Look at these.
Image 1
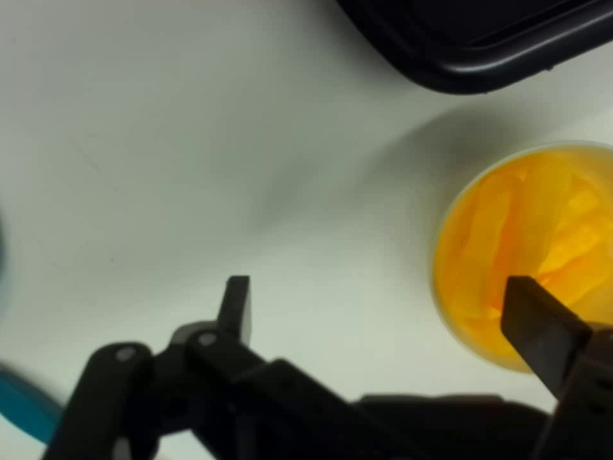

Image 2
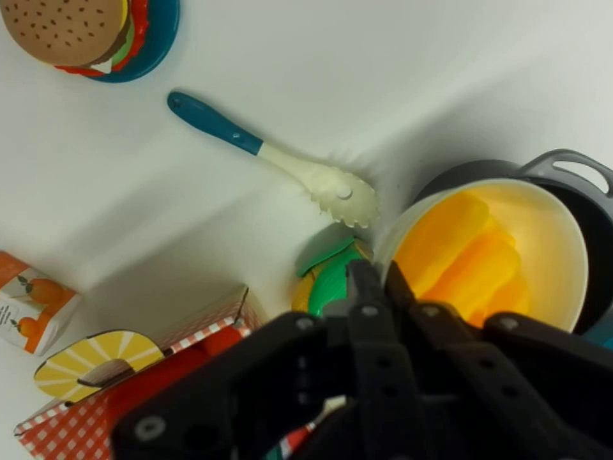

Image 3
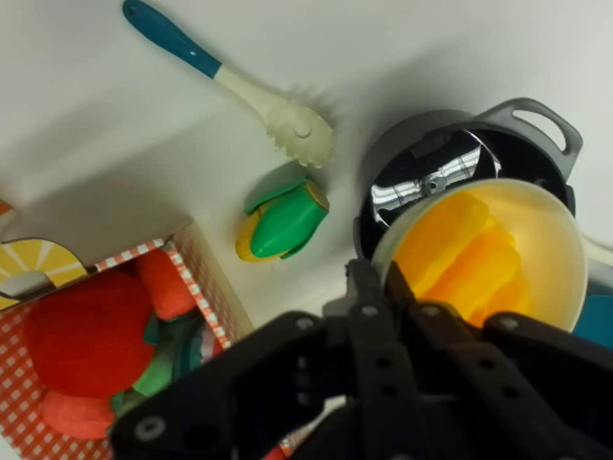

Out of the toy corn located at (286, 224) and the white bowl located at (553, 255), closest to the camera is the white bowl.
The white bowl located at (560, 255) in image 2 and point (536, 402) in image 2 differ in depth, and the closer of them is point (536, 402) in image 2.
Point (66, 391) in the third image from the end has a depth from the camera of 22.4cm.
